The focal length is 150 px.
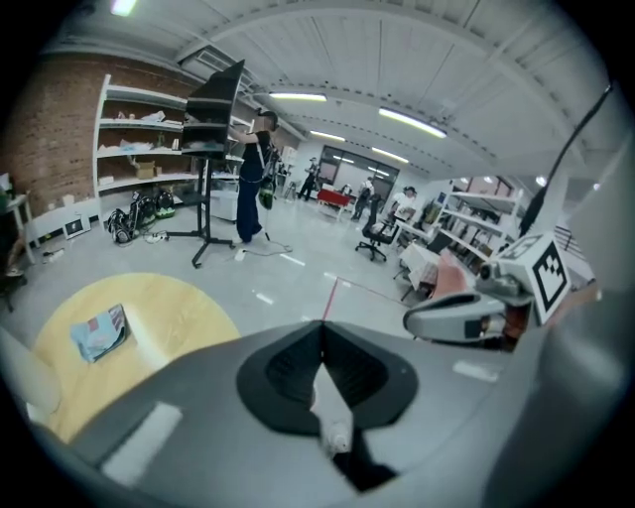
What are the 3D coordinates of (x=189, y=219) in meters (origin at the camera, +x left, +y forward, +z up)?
(2.066, 1.913, 0.421)

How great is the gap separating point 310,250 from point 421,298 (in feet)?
6.247

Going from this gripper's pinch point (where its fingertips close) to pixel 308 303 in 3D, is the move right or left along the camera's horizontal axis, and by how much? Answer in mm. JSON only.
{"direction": "left", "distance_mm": 113}

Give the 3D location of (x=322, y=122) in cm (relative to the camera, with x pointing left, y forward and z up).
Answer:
(-11.7, 397.7, 396.6)

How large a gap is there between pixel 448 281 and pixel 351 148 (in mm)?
5964

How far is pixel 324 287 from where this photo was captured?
1634mm

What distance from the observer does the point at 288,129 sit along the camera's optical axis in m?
4.462

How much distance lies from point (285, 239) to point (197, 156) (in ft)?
5.258

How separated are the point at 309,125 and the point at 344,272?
5.212 metres

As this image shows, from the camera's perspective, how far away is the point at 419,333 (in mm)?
130

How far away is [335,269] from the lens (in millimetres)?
2033

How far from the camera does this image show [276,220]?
9.621ft

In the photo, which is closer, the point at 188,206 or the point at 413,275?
the point at 413,275

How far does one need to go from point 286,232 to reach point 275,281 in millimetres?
1265

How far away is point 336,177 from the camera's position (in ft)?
18.782

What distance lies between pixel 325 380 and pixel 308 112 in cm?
558.7

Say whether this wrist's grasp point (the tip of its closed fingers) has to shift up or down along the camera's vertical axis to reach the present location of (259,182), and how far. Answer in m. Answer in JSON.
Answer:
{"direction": "up", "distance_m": 0.796}

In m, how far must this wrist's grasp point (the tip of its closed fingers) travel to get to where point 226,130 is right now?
1.183

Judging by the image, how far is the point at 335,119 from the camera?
3.561 meters

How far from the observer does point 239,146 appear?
9.785 ft

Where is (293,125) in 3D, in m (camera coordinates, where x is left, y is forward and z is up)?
(0.995, 4.752, 4.620)

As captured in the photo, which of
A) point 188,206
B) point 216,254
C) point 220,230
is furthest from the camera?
point 188,206

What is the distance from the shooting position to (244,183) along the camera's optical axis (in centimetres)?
151.7

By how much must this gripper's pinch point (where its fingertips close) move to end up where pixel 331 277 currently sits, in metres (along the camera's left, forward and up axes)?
(-0.150, 1.729, -0.335)

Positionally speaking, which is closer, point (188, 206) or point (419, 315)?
point (419, 315)

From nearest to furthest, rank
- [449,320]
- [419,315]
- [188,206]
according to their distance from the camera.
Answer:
[449,320] → [419,315] → [188,206]

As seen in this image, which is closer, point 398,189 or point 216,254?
point 216,254
